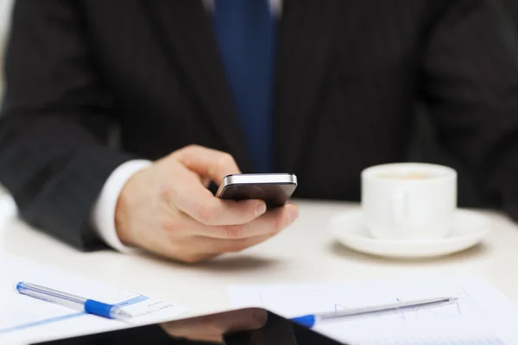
1. Please work out how wide the white coffee cup is. Give it in centimeters. Just the number.
8.5
2. Guess the length of the white saucer. Give it in centimeters. Just the number.
13.7
3. How far off is the white saucer at (412, 247) from the white coffee cup at (408, 200)? Give it in centimeters. Just the number.
4.6
